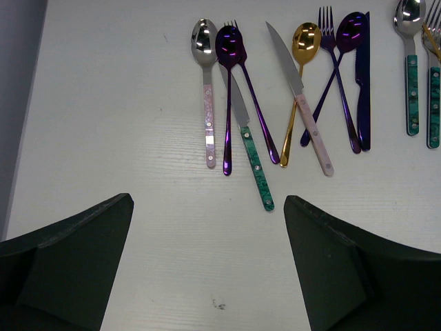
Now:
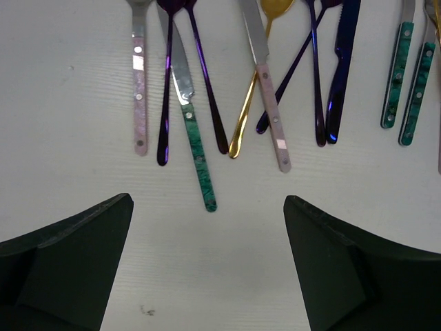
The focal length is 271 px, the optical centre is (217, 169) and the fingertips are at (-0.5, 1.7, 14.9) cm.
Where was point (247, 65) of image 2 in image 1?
[288, 97]
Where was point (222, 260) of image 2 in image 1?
[282, 254]
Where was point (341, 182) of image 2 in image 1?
[381, 182]
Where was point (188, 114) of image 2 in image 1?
[246, 135]
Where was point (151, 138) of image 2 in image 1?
[218, 155]
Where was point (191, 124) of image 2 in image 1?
[248, 141]
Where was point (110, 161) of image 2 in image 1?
[187, 173]
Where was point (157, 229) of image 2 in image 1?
[224, 227]
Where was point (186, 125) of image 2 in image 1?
[244, 142]
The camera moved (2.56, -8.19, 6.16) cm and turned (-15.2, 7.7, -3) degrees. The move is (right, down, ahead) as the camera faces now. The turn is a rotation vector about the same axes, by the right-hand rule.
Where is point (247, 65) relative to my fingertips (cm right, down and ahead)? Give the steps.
Match in image 1: (288, 97)
Lens distortion: small
Corrected for the turn = (288, 97) rotated by (15.2, -7.7, 3) degrees = (262, 19)
Shift in y = 19 - 65 = -46 px
Pixels from centre = 19 - 169 = -150 px
Depth = (focal length * move down - pixels from centre * move ahead) / shift = (271 * (-8.19) - (-150) * 6.16) / (-46) = (-2219.49 - (-924)) / (-46) = -1295.49 / (-46) = 28.2 cm
Right of the camera = (x - centre x) * depth / focal length = (247 - 217) * 28.2 / 271 = 3.1 cm
Down from the camera = (y - centre y) * depth / focal length = (65 - 169) * 28.2 / 271 = -10.8 cm
From the fingertips = (right, down, depth) - fingertips = (3.1, -10.8, 28.2) - (-0.5, 1.7, 14.9) = (3.6, -12.5, 13.3) cm
Between the fingers? no
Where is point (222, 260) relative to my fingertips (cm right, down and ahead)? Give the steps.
Match in image 1: (282, 254)
Lens distortion: small
Corrected for the turn = (282, 254) rotated by (15.2, -7.7, 3) degrees = (240, 181)
Shift in y = 181 - 260 = -79 px
Pixels from centre = 181 - 169 = 12 px
Depth = (focal length * move down - pixels from centre * move ahead) / shift = (271 * (-8.19) - 12 * 6.16) / (-79) = (-2219.49 - 73.92) / (-79) = -2293.41 / (-79) = 29.0 cm
Right of the camera = (x - centre x) * depth / focal length = (222 - 217) * 29.0 / 271 = 0.5 cm
Down from the camera = (y - centre y) * depth / focal length = (260 - 169) * 29.0 / 271 = 9.7 cm
From the fingertips = (right, down, depth) - fingertips = (0.5, 9.7, 29.0) - (-0.5, 1.7, 14.9) = (1.0, 8.0, 14.1) cm
Between the fingers? no
